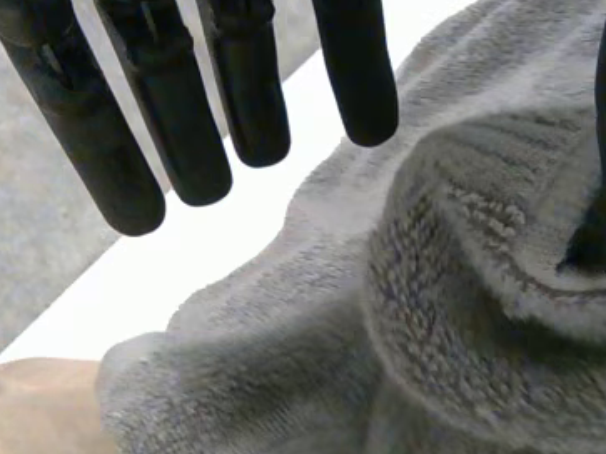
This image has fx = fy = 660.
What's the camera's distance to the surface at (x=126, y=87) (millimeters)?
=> 634 millimeters
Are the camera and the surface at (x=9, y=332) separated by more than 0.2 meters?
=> Yes
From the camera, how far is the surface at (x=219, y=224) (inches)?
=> 19.2 inches
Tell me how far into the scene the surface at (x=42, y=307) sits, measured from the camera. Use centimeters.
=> 62.3 centimeters
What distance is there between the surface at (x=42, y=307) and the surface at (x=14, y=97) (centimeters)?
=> 19.0 centimeters
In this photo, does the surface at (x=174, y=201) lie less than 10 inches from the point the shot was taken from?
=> No
